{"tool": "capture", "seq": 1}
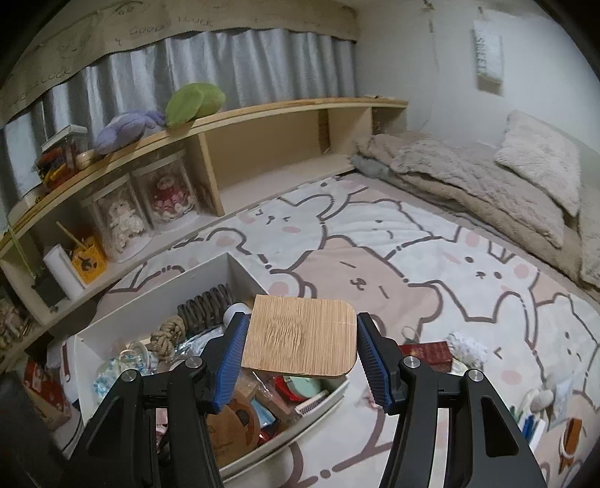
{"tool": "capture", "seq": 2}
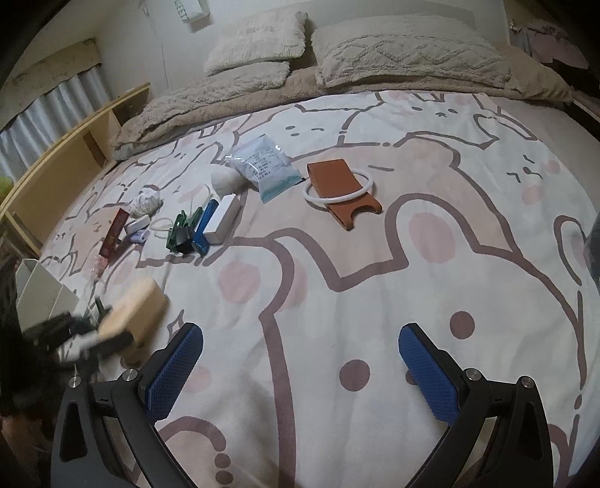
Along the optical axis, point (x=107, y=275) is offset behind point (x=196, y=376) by 132 mm.
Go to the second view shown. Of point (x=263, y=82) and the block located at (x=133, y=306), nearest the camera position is the block located at (x=133, y=306).
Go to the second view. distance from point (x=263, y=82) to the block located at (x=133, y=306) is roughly 707 mm
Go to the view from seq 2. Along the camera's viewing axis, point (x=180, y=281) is 224 mm out.
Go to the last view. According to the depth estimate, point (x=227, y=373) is 149 mm from the camera.
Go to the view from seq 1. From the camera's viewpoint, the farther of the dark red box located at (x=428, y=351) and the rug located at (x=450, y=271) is the rug.
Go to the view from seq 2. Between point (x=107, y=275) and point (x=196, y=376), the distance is 279 mm.
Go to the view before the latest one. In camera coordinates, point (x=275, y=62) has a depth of 734 mm.
